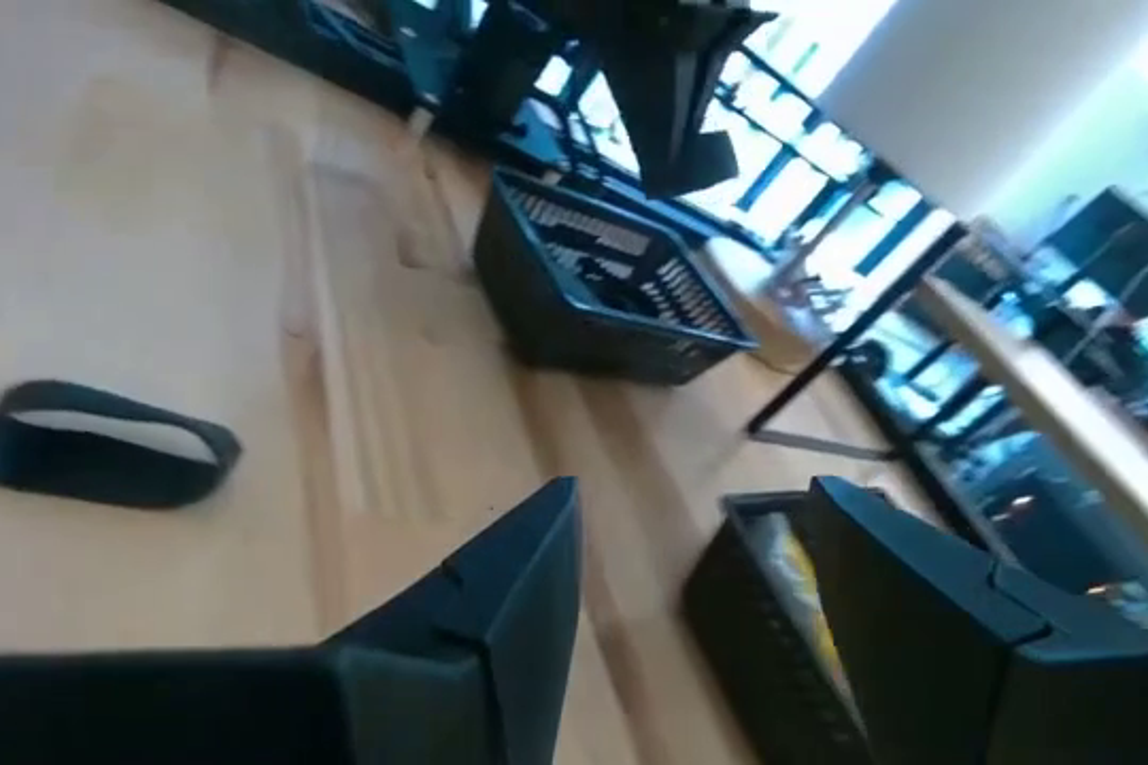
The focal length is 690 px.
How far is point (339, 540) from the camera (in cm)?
21.5
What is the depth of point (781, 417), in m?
0.51
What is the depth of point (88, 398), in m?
0.18
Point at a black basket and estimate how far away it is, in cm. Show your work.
Location: (594, 253)
Edge pixels: (475, 252), (753, 345)
Size in the image = √((753 - 475)² + (345 - 252)²) = 293 px
True size ≈ 16.9 cm
Depth = focal length × true size / size in the image = 690 × 16.9 / 293 = 39.8 cm
